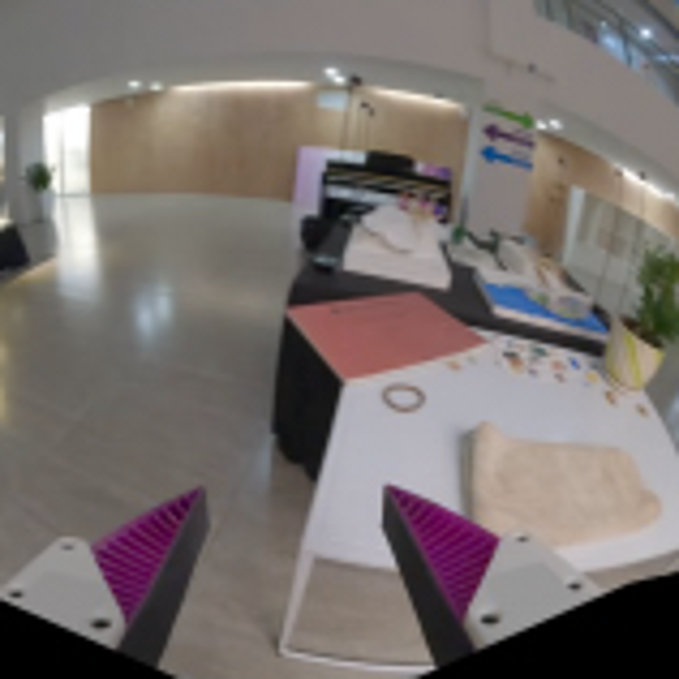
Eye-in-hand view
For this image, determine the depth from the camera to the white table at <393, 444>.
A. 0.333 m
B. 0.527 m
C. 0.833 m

B.

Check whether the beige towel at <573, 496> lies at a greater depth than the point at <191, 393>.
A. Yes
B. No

B.

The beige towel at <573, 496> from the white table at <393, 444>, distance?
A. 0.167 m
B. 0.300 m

B.

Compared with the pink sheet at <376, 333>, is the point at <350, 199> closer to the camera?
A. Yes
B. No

B.

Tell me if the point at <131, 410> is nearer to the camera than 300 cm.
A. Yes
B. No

A.

